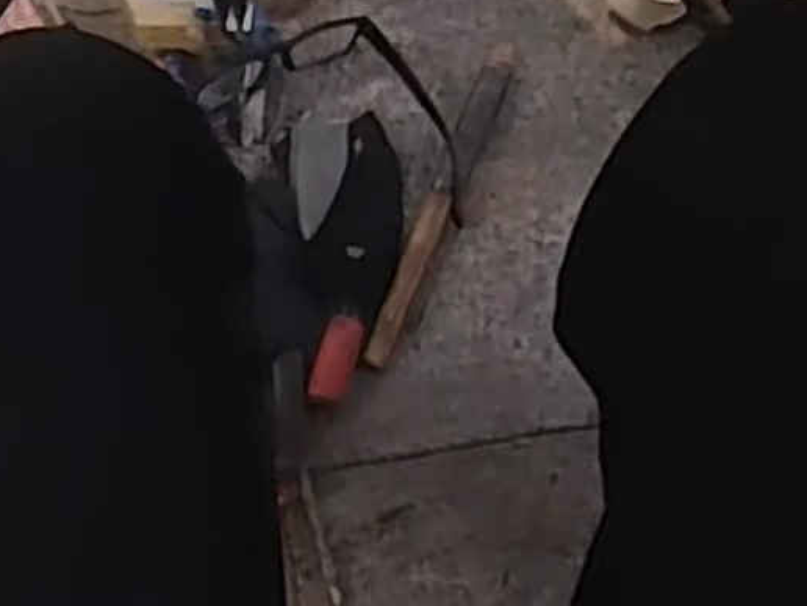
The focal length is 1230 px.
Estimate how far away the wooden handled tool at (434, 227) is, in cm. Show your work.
Edges: (508, 46), (369, 366)
Real size across the view ≈ 20.8 cm
Size in pixels = √((508 - 369)² + (366 - 46)²) = 349 px
Distance from the camera = focal length · real size / size in pixels = 1230 · 20.8 / 349 = 73.3 cm
